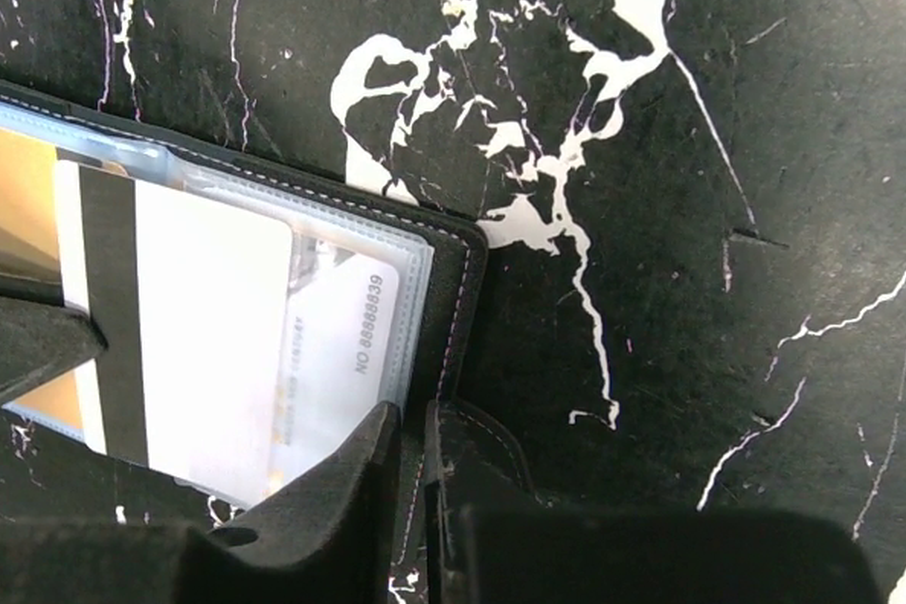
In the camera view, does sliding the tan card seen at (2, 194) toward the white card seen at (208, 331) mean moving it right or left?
Right
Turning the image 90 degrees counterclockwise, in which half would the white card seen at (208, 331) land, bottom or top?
Bottom
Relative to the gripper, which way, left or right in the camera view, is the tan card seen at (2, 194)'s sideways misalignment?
Left
